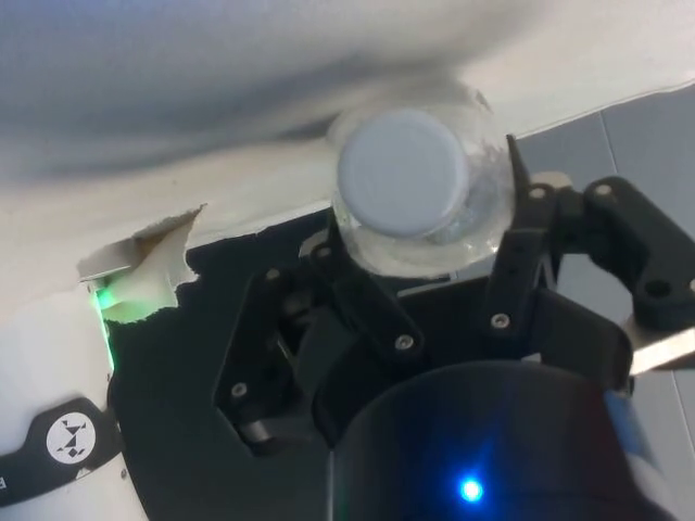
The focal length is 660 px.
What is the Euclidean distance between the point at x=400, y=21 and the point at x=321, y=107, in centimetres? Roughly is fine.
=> ~7 cm
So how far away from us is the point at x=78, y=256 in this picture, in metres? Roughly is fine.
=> ~0.41 m
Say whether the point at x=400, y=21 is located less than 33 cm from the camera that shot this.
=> yep
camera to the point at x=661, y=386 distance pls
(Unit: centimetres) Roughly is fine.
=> ~120 cm
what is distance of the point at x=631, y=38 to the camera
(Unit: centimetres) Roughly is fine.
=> ~25 cm
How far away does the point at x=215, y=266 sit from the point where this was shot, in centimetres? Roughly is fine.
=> ~98 cm
